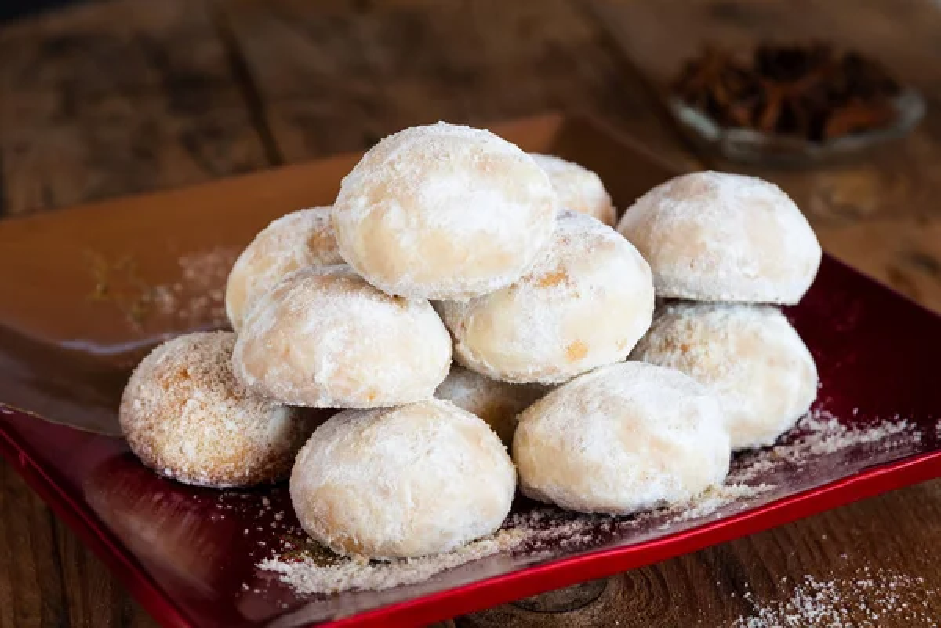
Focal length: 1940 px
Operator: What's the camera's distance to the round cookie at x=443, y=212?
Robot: About 35.3 cm.
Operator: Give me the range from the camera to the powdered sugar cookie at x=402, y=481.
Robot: About 35.1 cm.
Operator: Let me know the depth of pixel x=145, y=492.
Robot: About 37.9 cm.
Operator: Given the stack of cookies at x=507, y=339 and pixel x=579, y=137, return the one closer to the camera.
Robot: The stack of cookies at x=507, y=339.
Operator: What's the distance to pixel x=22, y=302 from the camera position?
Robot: About 44.0 cm.
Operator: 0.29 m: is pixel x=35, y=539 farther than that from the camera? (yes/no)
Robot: Yes.
